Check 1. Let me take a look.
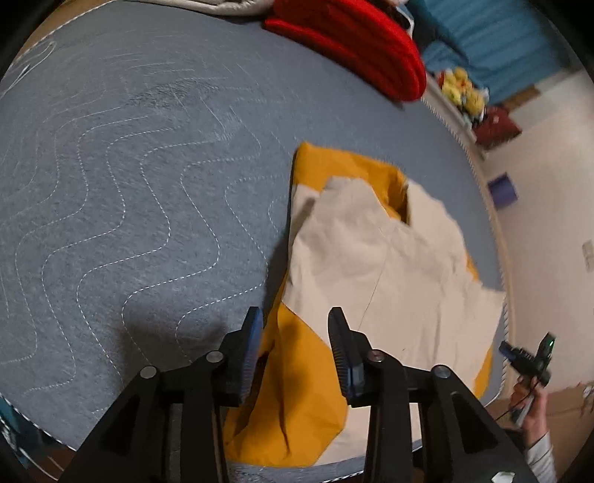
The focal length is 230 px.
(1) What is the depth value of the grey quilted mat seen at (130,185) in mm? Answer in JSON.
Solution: {"value_mm": 177}
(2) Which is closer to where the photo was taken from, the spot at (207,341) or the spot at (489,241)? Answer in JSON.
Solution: {"value": "spot at (207,341)"}
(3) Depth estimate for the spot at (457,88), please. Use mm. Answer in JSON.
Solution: {"value_mm": 834}
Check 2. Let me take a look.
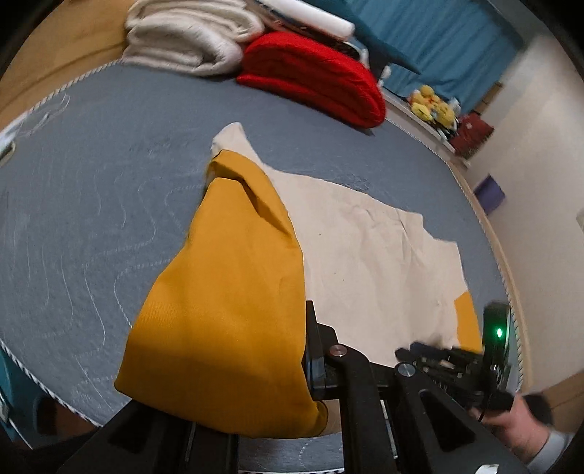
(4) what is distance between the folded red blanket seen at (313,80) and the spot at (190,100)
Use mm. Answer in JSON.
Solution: {"value_mm": 422}
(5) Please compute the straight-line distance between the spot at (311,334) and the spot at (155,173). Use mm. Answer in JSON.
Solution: {"value_mm": 355}
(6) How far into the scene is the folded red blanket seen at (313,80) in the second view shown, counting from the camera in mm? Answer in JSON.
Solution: {"value_mm": 614}
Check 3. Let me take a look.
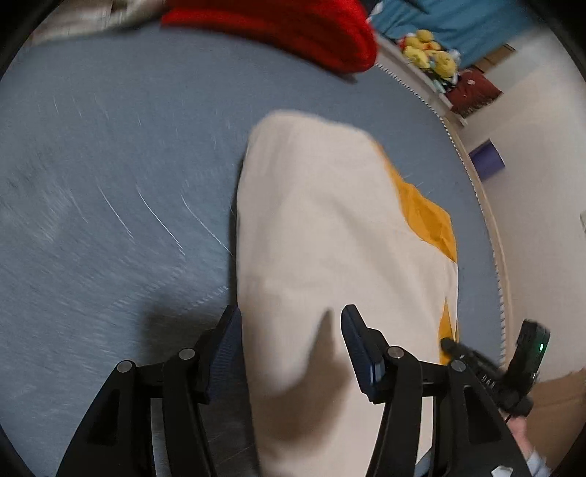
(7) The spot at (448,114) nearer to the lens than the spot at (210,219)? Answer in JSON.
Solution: {"value": false}
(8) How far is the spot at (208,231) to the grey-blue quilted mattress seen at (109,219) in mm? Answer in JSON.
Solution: {"value_mm": 105}
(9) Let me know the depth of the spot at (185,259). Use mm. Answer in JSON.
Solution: {"value_mm": 191}
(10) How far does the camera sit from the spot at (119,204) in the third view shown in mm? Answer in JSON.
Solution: {"value_mm": 172}
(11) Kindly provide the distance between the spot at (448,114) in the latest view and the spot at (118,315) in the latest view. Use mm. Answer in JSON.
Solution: {"value_mm": 1614}
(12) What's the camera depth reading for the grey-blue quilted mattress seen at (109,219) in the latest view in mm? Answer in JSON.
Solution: {"value_mm": 163}
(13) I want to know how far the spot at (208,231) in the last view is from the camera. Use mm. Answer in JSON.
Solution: {"value_mm": 210}
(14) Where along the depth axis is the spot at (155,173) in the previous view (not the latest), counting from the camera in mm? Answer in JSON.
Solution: {"value_mm": 306}
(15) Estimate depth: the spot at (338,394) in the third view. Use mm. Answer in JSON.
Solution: {"value_mm": 128}
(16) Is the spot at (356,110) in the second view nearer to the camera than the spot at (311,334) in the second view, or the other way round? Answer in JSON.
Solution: {"value": "spot at (311,334) in the second view"}
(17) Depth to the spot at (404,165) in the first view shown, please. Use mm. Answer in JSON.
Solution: {"value_mm": 478}
